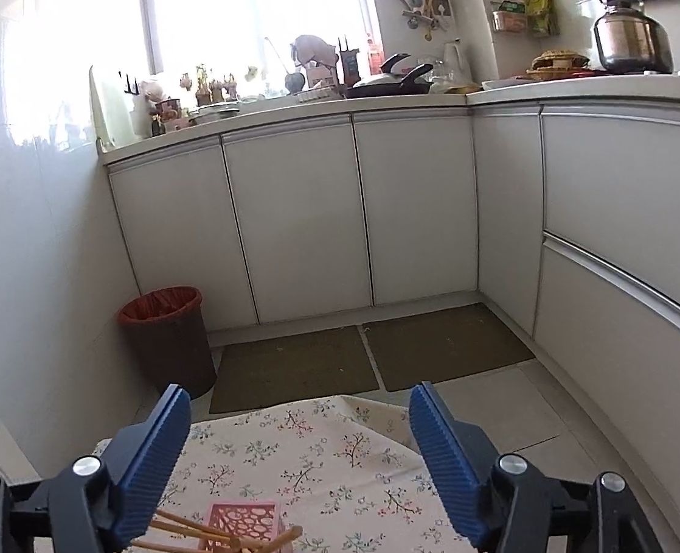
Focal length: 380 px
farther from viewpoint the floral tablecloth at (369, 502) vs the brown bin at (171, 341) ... the brown bin
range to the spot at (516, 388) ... 94cm
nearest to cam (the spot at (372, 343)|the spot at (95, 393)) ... the spot at (95, 393)
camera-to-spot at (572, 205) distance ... 73cm
